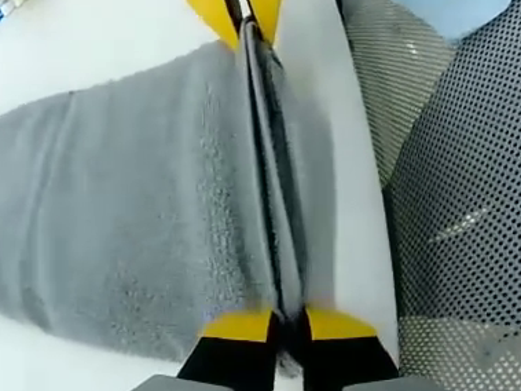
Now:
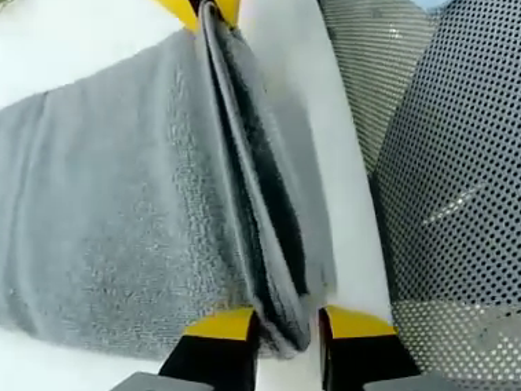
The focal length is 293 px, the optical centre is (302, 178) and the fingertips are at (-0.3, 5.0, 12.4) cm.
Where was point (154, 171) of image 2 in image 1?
[180, 180]
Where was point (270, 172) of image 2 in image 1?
[294, 189]
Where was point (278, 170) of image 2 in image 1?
[299, 182]
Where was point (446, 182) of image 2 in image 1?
[457, 201]
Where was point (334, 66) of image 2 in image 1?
[355, 82]
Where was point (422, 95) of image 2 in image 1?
[438, 115]
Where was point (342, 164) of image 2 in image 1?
[359, 178]
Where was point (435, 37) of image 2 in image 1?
[453, 63]
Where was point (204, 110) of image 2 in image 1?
[235, 126]
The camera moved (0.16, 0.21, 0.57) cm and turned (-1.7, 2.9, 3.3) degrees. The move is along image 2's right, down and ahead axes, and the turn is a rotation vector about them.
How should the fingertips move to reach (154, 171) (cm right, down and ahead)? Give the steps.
Same point in image 1: (180, 180)
Lens distortion: too large to triangulate
Depth ≈ 15.0 cm
Right of the camera ≈ -8.3 cm
Down from the camera ≈ -0.4 cm
Offset = (right, down, depth) - fingertips = (-8.3, -0.4, 15.0) - (-0.3, 5.0, 12.4) = (-8.0, -5.4, 2.6) cm
If I closed now, would that point be between the fingertips? no
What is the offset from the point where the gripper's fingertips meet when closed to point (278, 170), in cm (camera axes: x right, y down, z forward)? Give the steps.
Same point in image 1: (299, 182)
Lens distortion: small
With the camera's turn undone = (299, 182) rotated by (1.7, -2.9, -3.3) degrees = (284, 174)
Shift in x = 284 - 278 = 6 px, too small to triangulate
Depth ≈ 13.5 cm
Right of the camera = (x - centre x) × depth / focal length = (278 - 302) × 13.5 / 293 = -1.1 cm
Down from the camera = (y - centre y) × depth / focal length = (170 - 178) × 13.5 / 293 = -0.4 cm
Offset = (right, down, depth) - fingertips = (-1.1, -0.4, 13.5) - (-0.3, 5.0, 12.4) = (-0.8, -5.4, 1.1) cm
If I closed now, would that point be between the fingertips? no
